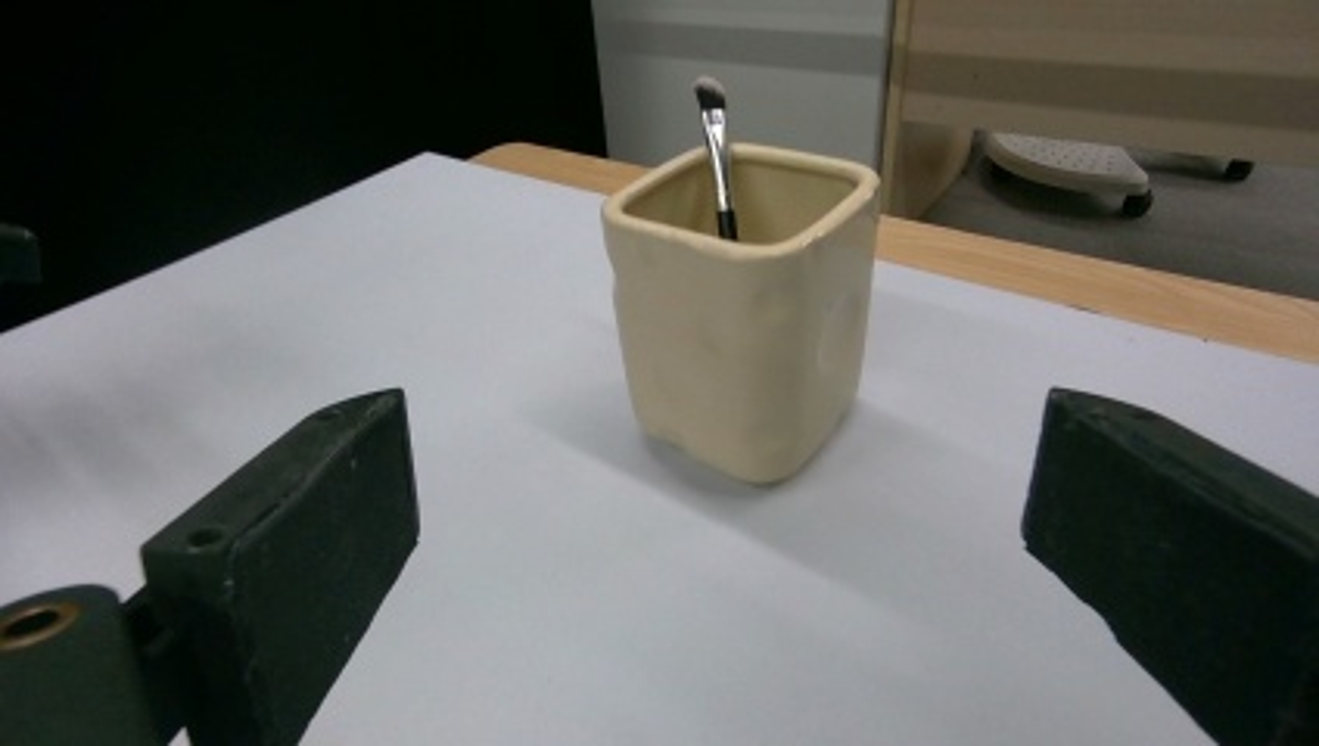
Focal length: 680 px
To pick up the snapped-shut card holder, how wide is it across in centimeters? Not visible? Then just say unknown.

unknown

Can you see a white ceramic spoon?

no

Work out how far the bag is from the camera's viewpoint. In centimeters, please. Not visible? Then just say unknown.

unknown

